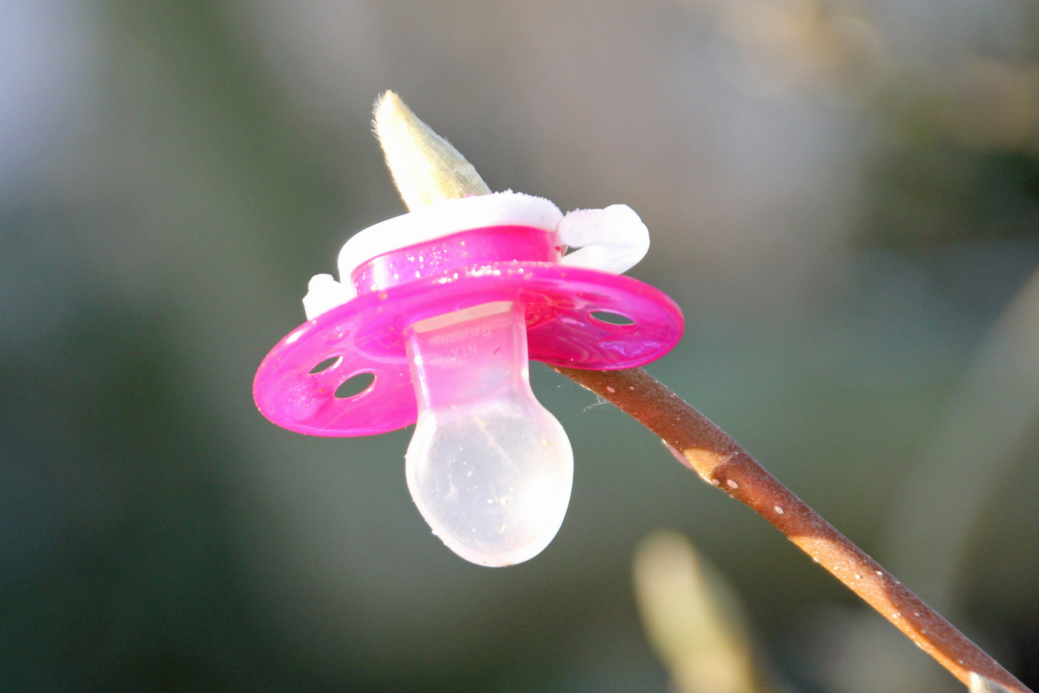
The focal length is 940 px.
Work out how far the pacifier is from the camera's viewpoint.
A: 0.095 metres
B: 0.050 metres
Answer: A
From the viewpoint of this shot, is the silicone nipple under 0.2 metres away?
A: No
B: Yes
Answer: B
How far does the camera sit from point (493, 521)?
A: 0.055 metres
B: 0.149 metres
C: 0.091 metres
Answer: C
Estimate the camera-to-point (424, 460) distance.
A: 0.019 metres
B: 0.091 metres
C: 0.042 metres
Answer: B
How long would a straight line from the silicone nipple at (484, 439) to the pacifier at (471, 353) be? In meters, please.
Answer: 0.009 metres.
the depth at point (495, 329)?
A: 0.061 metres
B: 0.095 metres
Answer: B
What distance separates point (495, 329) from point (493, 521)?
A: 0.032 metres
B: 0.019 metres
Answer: B
